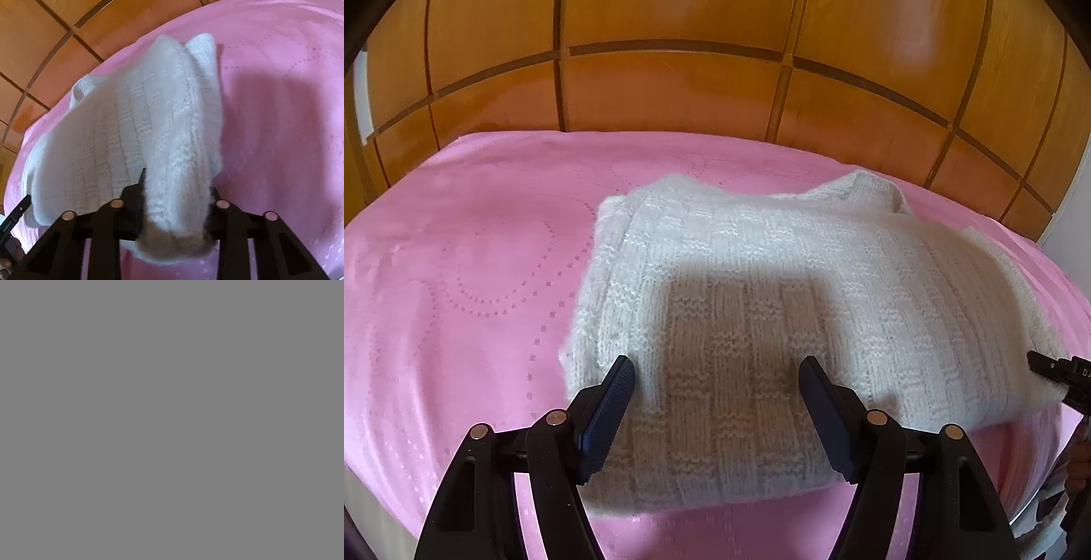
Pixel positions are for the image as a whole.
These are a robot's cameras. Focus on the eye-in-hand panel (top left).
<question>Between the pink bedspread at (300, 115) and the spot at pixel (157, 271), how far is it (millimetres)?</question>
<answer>185 millimetres</answer>
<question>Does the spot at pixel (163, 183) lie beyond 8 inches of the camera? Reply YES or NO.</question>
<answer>NO</answer>
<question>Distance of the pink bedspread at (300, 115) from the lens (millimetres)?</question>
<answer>111 millimetres</answer>
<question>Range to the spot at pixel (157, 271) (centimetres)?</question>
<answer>10.8 centimetres</answer>
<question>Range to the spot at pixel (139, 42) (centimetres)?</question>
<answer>38.4 centimetres</answer>
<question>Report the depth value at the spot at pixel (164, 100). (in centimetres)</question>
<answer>13.6 centimetres</answer>
